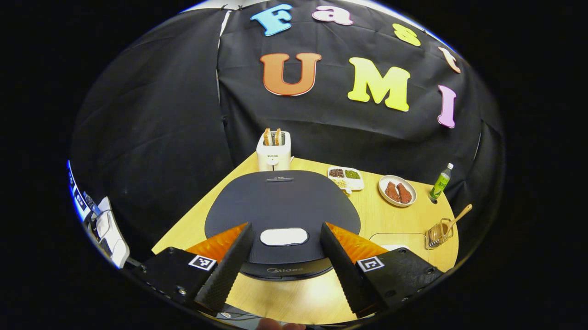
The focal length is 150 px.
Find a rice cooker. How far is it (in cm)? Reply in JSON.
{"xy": [283, 206], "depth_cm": 17.4}
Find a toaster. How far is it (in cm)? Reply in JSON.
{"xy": [274, 150], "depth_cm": 45.1}
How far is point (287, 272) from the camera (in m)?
0.122
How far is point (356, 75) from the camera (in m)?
0.524
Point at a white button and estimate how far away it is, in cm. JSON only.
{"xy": [283, 237], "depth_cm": 13.3}
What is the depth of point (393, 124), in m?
0.594
